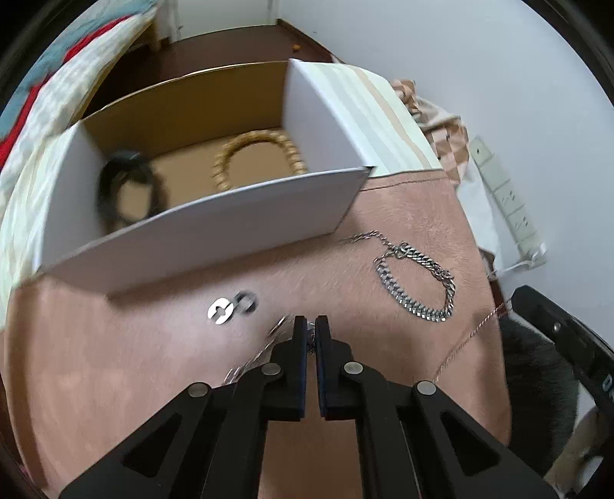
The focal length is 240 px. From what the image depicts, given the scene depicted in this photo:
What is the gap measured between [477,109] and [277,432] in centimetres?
86.9

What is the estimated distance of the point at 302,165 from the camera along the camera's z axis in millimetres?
169

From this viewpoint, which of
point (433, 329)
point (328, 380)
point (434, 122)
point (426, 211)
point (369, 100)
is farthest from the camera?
point (434, 122)

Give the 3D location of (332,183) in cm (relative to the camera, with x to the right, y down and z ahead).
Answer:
(1.1, -3.4, 10.0)

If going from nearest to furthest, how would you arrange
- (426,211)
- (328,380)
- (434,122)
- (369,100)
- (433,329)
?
(328,380)
(433,329)
(426,211)
(369,100)
(434,122)

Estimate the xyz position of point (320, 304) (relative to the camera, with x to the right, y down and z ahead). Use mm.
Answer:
(7, 28, 146)

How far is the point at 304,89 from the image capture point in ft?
0.416

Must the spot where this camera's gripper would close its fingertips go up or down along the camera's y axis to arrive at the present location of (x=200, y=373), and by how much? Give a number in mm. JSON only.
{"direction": "down", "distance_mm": 34}

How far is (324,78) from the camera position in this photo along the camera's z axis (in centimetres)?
22.6

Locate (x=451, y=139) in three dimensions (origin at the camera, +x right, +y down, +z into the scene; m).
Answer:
(0.411, -0.348, 0.524)

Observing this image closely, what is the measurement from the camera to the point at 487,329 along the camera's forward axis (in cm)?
16.1

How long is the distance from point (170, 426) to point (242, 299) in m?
0.095

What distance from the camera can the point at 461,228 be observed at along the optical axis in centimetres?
18.9

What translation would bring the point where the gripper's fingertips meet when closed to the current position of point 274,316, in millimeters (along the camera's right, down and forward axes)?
(-20, -1, 9)

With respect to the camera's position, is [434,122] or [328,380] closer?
[328,380]

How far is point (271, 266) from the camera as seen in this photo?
0.488ft

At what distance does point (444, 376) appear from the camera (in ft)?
0.466

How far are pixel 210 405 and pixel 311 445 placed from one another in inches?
3.76

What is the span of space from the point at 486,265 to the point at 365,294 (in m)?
0.573

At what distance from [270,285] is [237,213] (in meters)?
0.061

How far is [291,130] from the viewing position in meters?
0.172

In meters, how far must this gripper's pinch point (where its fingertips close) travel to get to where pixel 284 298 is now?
0.023

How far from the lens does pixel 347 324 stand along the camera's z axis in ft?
0.475

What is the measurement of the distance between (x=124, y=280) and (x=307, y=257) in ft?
0.390

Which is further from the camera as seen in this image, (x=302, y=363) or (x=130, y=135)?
(x=130, y=135)

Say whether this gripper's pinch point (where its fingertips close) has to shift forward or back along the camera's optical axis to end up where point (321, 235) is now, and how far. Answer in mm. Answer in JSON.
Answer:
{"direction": "forward", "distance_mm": 31}

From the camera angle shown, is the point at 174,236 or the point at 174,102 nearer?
the point at 174,236
